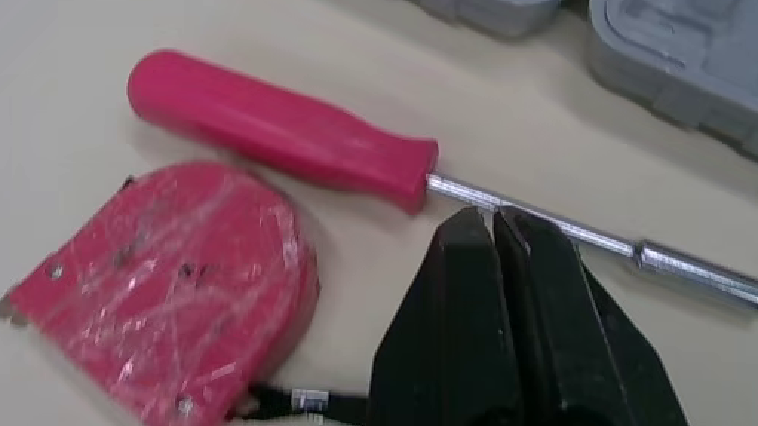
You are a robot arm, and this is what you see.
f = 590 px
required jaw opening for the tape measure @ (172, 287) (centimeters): 6
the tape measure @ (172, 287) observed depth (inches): 5
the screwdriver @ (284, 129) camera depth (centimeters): 15
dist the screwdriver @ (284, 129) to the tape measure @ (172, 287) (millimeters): 45
